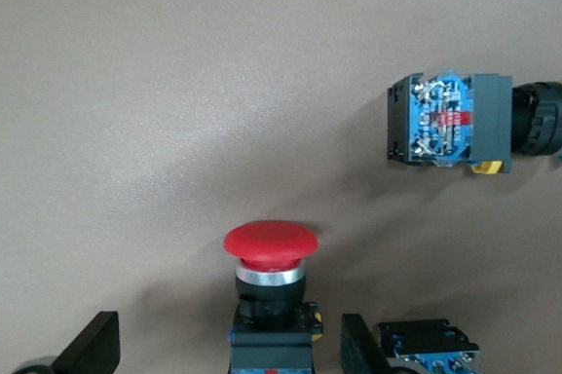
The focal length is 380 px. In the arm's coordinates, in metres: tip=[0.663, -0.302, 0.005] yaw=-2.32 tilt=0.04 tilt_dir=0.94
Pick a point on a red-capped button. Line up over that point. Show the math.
Red-capped button: pixel (271, 316)
Where the gripper would land: (230, 321)
Error right in the picture ~ 0.018 m
Error up in the picture ~ 0.009 m
Picture right, in the arm's axes = (cos(yaw), sin(yaw)) = (cos(-2.32), sin(-2.32)) = (-0.681, -0.732)
Picture up, in the arm's axes = (-sin(yaw), cos(yaw)) = (0.732, -0.681)
Move = error right * picture right + error up * picture up = 0.018 * (-0.681, -0.732) + 0.009 * (0.732, -0.681) = (-0.006, -0.019) m
Target = tip + move = (0.663, -0.302) + (-0.006, -0.019) = (0.657, -0.321) m
Length of the move = sqrt((-0.006)**2 + (-0.019)**2) = 0.01992 m
Already lined up (within 0.02 m)? 0.01992 < 0.02, so yes
